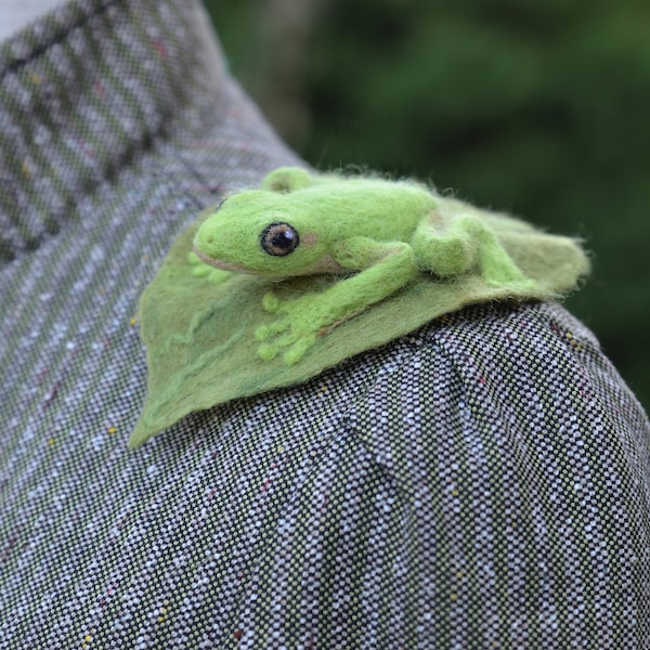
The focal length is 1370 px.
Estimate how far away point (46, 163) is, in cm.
37.5
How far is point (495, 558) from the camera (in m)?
0.260
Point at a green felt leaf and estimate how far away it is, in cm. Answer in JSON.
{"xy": [233, 314], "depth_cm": 29.6}
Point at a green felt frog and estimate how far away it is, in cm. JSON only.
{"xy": [343, 246], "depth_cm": 28.1}
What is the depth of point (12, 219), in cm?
37.4
